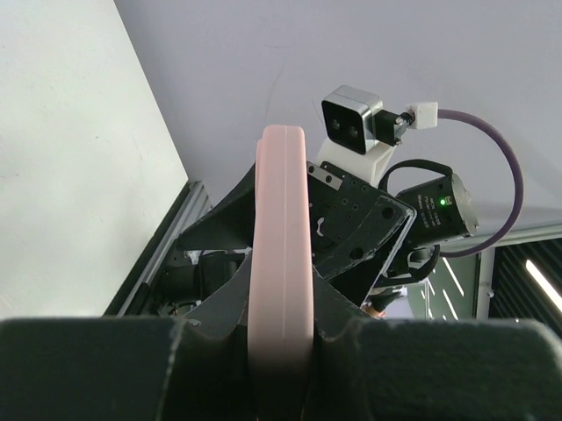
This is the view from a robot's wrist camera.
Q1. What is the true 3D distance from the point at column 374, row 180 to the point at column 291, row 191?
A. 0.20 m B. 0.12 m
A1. A

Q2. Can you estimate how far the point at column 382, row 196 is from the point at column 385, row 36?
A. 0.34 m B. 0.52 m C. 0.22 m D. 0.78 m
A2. B

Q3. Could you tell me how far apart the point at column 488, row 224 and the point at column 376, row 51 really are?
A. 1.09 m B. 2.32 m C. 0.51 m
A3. C

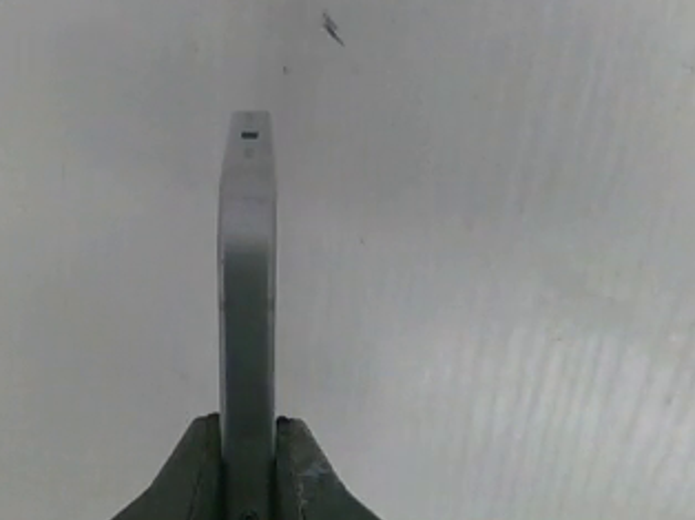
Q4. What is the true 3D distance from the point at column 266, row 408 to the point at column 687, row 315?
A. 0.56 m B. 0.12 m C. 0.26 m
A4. B

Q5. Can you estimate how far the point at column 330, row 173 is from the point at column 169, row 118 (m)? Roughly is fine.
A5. 0.04 m.

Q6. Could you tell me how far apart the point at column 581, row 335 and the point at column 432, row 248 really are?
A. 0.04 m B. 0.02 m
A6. A

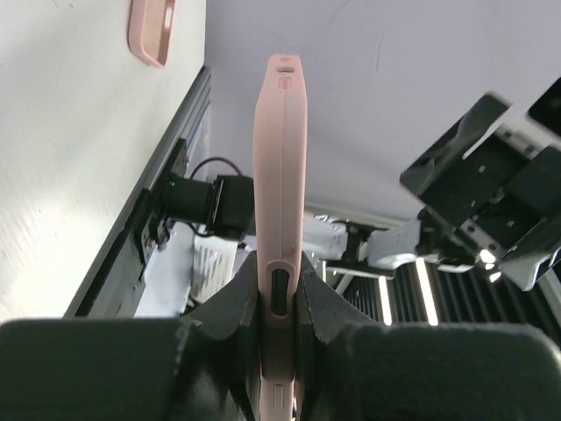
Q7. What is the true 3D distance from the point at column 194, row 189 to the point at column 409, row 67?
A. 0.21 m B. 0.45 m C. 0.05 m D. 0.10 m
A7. B

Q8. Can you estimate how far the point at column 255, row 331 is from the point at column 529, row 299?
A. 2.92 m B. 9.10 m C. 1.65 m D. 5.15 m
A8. A

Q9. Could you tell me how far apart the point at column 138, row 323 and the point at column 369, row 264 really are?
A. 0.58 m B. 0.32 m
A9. A

